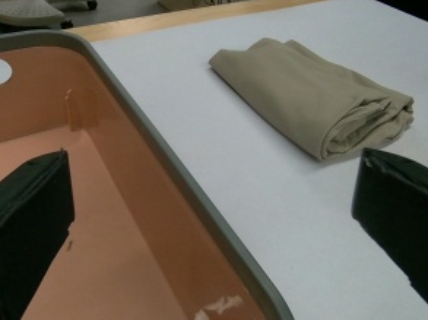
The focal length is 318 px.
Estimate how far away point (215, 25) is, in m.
0.479
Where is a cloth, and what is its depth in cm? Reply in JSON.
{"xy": [314, 97], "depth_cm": 29.0}
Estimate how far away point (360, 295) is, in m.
0.199
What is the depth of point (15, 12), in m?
1.623
